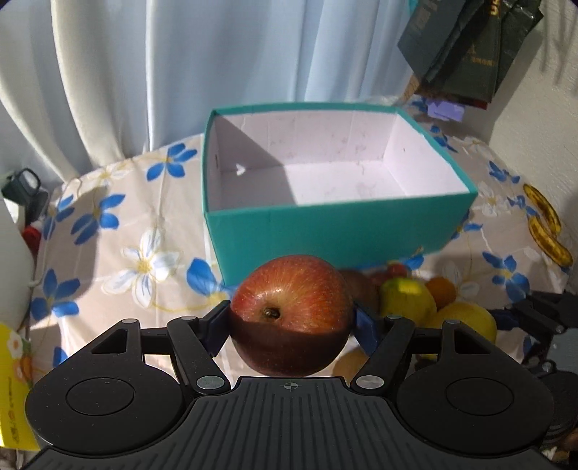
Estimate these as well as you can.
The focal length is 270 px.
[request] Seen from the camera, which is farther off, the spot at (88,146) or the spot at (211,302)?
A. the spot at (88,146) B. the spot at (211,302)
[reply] A
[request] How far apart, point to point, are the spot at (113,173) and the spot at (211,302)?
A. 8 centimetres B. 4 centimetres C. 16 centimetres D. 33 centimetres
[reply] D
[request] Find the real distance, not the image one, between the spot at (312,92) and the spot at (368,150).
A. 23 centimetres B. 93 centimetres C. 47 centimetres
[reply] A
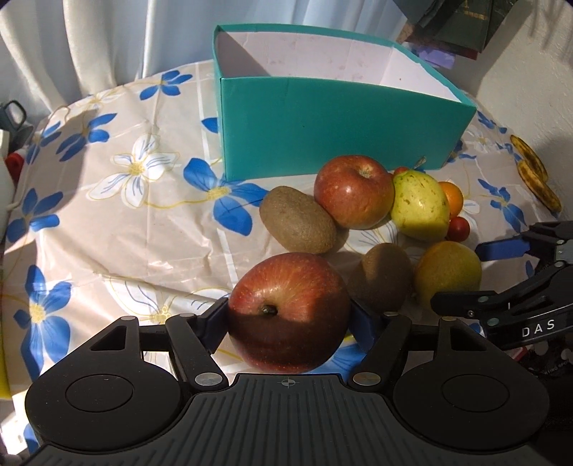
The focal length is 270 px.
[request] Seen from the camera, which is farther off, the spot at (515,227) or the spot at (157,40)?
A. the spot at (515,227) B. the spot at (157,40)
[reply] B
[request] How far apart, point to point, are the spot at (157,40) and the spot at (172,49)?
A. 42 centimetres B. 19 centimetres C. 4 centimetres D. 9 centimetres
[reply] C
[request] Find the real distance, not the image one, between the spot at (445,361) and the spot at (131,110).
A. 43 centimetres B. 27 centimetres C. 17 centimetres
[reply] A
